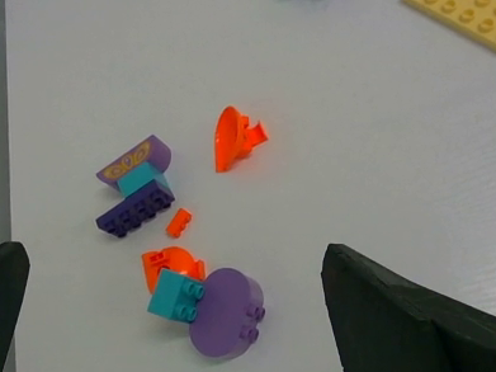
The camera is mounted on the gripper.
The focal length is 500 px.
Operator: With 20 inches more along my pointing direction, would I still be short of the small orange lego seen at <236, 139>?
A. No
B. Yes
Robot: A
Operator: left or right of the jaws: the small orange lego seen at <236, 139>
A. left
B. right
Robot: B
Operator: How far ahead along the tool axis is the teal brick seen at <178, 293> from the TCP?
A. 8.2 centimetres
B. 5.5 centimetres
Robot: A
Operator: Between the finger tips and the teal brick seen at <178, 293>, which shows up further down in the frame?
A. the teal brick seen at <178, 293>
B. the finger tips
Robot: A
